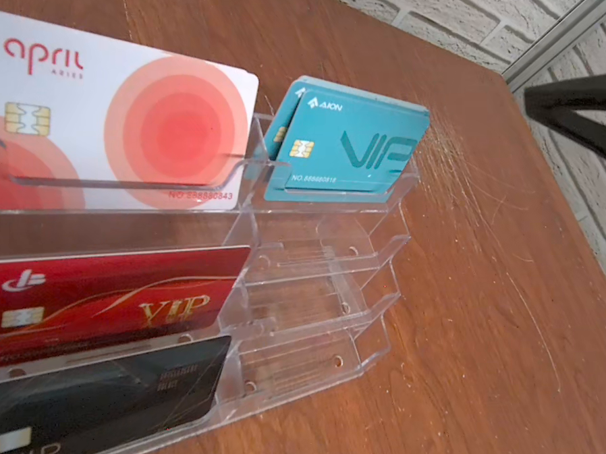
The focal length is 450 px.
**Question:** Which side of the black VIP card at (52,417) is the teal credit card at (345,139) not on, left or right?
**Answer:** Left.

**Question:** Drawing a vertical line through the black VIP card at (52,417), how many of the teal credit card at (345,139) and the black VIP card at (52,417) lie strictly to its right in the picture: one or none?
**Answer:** One.

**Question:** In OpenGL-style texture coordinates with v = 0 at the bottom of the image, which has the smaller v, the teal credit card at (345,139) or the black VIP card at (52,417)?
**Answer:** The black VIP card.

